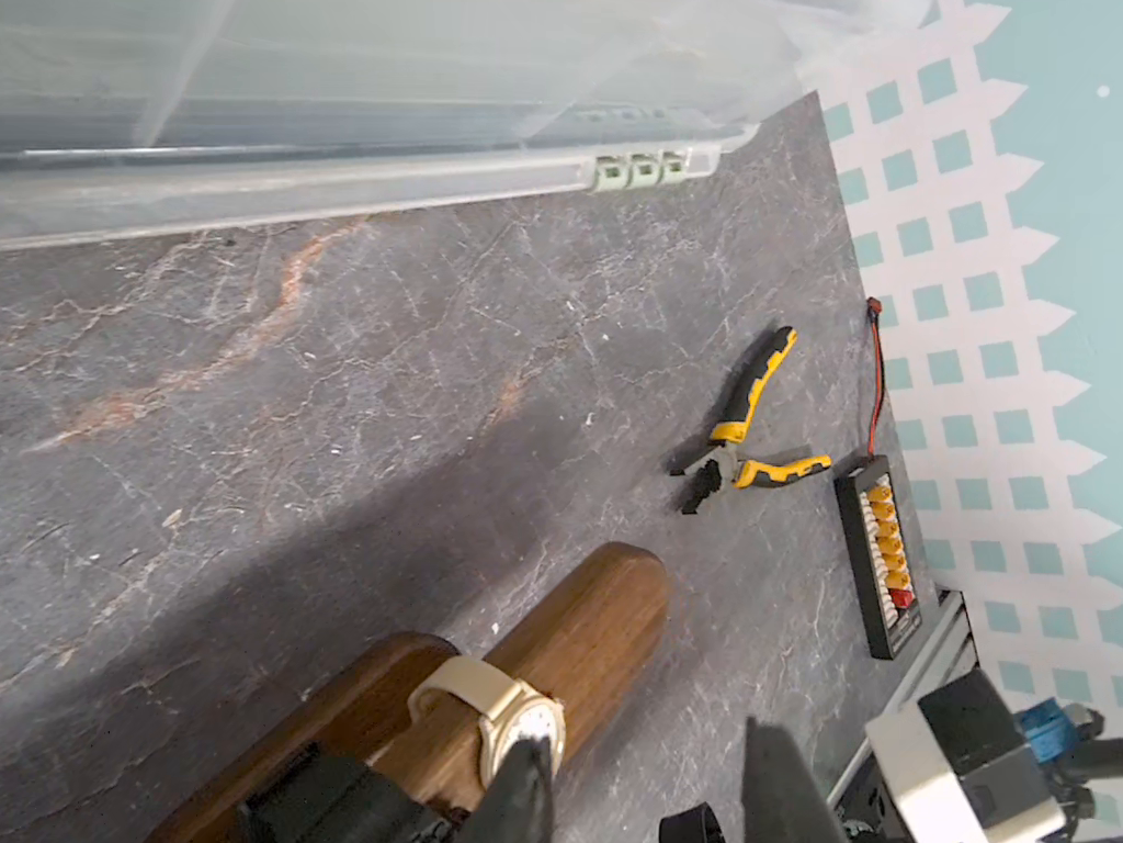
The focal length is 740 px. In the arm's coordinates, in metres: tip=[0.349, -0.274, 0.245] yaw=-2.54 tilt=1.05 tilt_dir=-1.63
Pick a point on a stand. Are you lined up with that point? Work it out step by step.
Stand: pixel (585, 633)
Spot straight below the gripper: (147, 665)
Error right in the picture ≈ 0.118 m
Error up in the picture ≈ 0.008 m
Picture right, in the arm's axes = (cos(yaw), sin(yaw)) = (cos(-2.54), sin(-2.54)) = (-0.824, -0.566)
Picture up, in the arm's axes = (-sin(yaw), cos(yaw)) = (0.566, -0.824)
Move = error right × picture right + error up × picture up = 0.118 × (-0.824, -0.566) + 0.008 × (0.566, -0.824) = (-0.093, -0.073) m
New position = tip + move = (0.349, -0.274) + (-0.093, -0.073) = (0.256, -0.347) m
Length of the move = √((-0.093)² + (-0.073)²) = 0.118 m
Lined up (within 0.02 m)? 0.118 ≥ 0.02, so no
